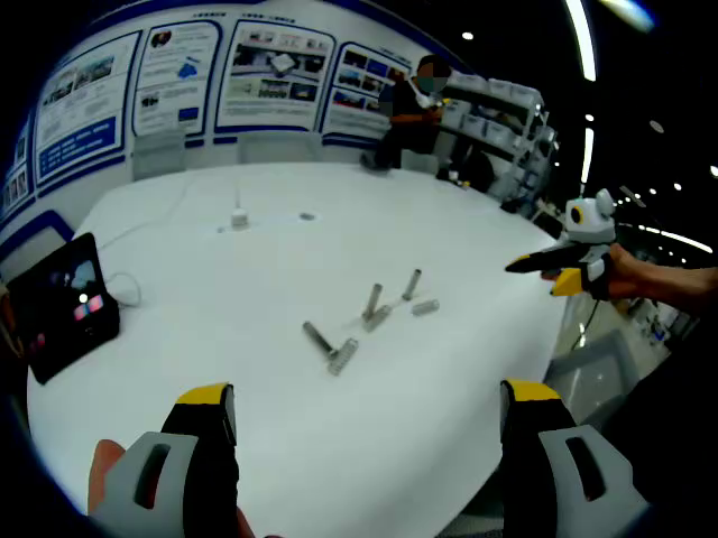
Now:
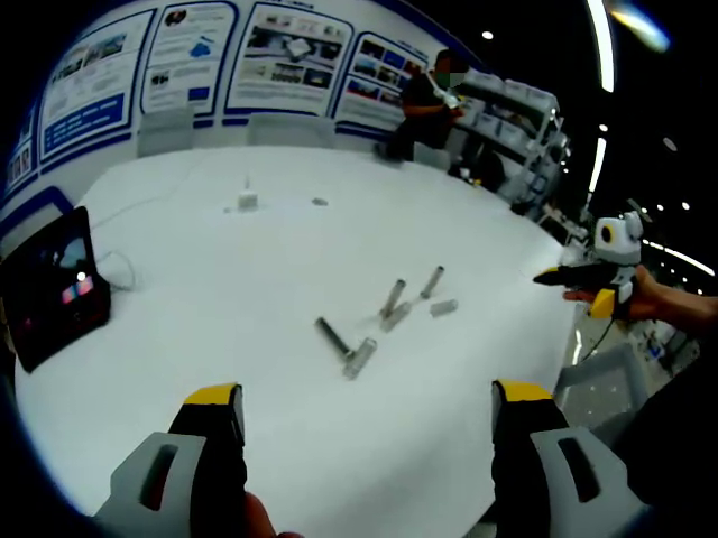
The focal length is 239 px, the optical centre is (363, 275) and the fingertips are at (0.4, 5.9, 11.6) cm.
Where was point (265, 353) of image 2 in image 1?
[257, 356]
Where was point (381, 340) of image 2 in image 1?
[363, 340]
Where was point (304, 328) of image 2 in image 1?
[292, 332]
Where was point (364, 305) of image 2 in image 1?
[347, 309]
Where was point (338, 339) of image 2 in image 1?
[322, 338]
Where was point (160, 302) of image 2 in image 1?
[163, 316]
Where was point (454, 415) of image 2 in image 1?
[438, 412]
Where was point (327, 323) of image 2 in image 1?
[312, 325]
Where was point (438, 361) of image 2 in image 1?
[418, 358]
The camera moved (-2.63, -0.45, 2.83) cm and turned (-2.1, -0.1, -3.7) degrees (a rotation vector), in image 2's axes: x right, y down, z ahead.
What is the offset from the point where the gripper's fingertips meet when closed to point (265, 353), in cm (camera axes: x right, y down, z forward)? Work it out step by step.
Same point in image 1: (257, 356)
Lens distortion: too large to triangulate
Depth ≈ 22.0 cm
Right of the camera ≈ -10.0 cm
Down from the camera ≈ 8.0 cm
From the fingertips = (right, down, depth) - fingertips = (-10.0, 8.0, 22.0) - (0.4, 5.9, 11.6) = (-10.4, 2.1, 10.4) cm
Is that point where the fingertips would close? no
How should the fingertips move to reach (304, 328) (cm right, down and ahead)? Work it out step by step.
Same point in image 1: (292, 332)
Lens distortion: too large to triangulate
Depth ≈ 25.8 cm
Right of the camera ≈ -6.6 cm
Down from the camera ≈ 6.1 cm
From the fingertips = (right, down, depth) - fingertips = (-6.6, 6.1, 25.8) - (0.4, 5.9, 11.6) = (-7.0, 0.2, 14.2) cm
Is that point where the fingertips would close? no
